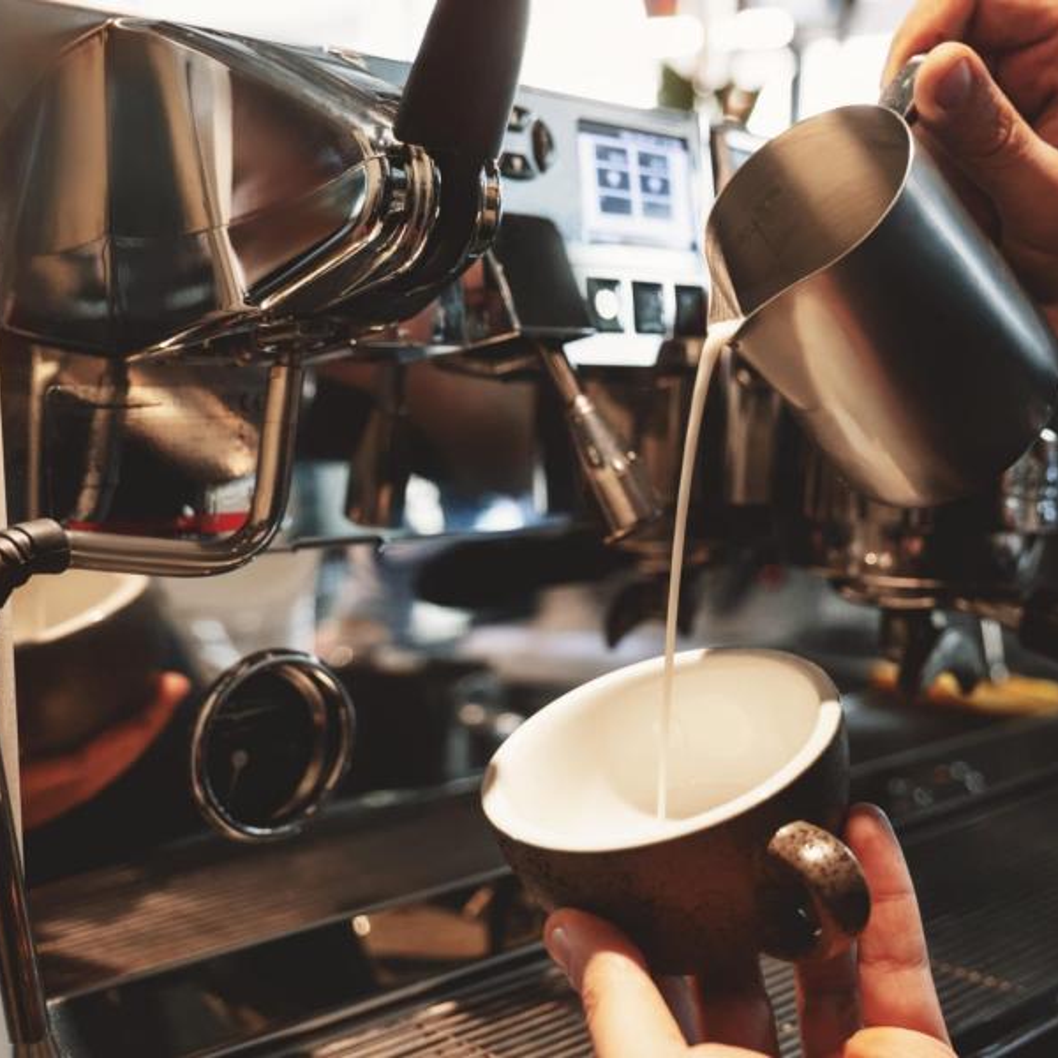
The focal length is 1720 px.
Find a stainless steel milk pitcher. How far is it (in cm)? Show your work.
Location: (880, 307)
Edges: (774, 141), (993, 484)
Size in pixels = √((993 - 774)² + (484 - 141)²) = 407 px
Real size ≈ 11.7 cm
Distance from the camera = focal length · real size / size in pixels = 1720 · 11.7 / 407 = 49.4 cm
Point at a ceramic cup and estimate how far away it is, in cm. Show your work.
Location: (713, 820)
Edges: (491, 771), (850, 852)
Size in pixels = √((850 - 491)² + (852 - 771)²) = 368 px
Real size ≈ 9.5 cm
Distance from the camera = focal length · real size / size in pixels = 1720 · 9.5 / 368 = 44.4 cm
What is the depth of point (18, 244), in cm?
47.7
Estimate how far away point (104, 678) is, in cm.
59.5
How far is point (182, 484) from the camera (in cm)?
53.7
